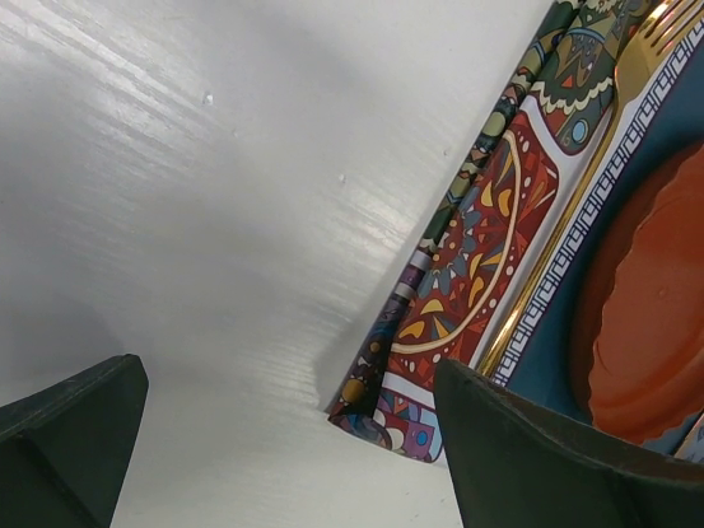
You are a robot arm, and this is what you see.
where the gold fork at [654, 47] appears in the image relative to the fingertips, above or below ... above
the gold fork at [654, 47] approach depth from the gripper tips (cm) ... 13.4
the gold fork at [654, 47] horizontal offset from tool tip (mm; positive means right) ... 149
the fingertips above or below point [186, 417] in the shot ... above
